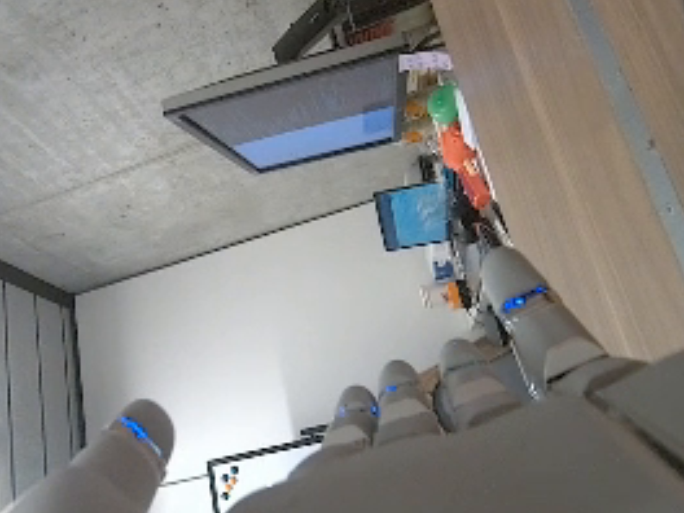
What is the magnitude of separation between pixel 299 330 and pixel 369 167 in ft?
2.178

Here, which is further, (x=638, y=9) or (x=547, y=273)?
(x=547, y=273)

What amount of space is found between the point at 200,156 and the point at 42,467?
4.105 ft

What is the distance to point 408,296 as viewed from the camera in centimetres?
239.3

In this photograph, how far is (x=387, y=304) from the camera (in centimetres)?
238.9

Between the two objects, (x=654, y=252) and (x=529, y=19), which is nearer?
(x=654, y=252)

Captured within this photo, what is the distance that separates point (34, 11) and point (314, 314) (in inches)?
59.35

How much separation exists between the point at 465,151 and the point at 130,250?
1.601 metres

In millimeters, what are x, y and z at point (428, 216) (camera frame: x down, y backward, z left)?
(-102, -1745, -232)

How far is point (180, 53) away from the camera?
1438 mm

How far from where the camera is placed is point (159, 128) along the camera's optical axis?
168.1 cm

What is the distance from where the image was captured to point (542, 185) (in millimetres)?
413

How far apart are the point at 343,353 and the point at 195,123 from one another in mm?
1528

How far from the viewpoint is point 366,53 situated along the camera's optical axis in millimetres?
844

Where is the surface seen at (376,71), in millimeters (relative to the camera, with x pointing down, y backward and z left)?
(-255, -910, -43)

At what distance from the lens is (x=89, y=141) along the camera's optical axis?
1.620 meters

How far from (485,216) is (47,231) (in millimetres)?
1582

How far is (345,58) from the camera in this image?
2.757ft

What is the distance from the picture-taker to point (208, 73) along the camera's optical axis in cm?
153.8

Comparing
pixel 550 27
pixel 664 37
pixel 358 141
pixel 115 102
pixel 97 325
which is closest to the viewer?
pixel 664 37

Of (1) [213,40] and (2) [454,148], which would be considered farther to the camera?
(1) [213,40]

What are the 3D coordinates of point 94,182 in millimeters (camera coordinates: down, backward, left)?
(-228, -1820, 833)

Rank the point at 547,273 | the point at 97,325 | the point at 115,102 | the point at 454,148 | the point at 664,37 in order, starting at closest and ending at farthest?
the point at 664,37, the point at 547,273, the point at 454,148, the point at 115,102, the point at 97,325
